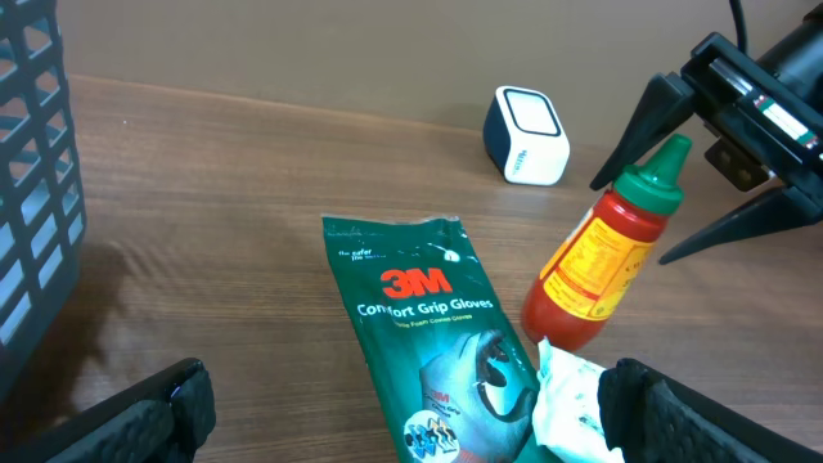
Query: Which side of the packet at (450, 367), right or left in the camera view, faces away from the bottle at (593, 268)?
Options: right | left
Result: left
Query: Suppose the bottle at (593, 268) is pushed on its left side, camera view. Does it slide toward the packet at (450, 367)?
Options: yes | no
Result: no
